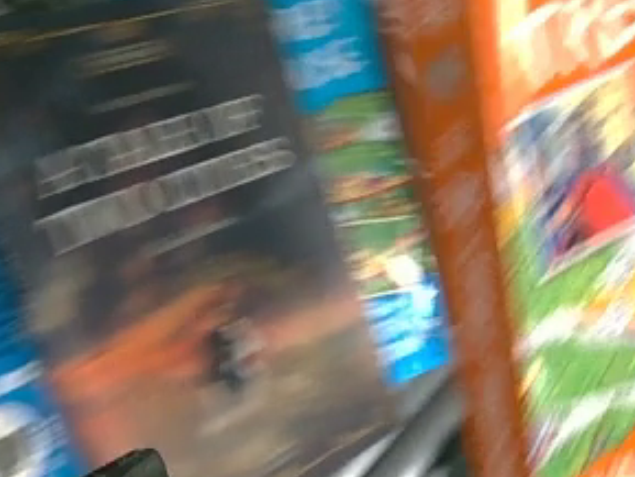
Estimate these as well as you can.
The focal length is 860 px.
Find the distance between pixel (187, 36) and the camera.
34.9 centimetres
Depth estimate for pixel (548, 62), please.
19.0 centimetres
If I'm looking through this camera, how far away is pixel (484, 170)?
19.2 centimetres
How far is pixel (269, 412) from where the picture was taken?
35.7 centimetres
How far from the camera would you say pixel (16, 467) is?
29.1 centimetres
